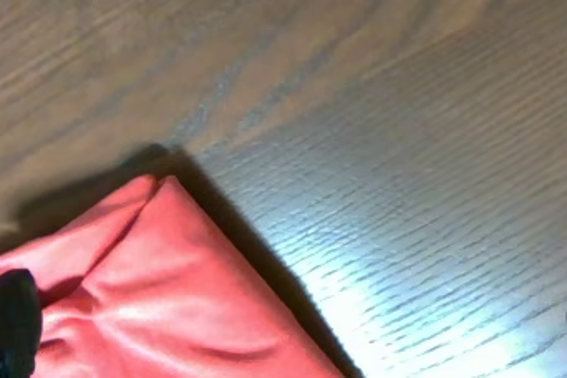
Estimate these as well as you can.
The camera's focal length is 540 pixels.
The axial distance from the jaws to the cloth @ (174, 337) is 0.13 m.
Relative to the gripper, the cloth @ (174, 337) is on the left.
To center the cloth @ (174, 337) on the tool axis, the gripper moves 0.06 m to the left and 0.15 m down.
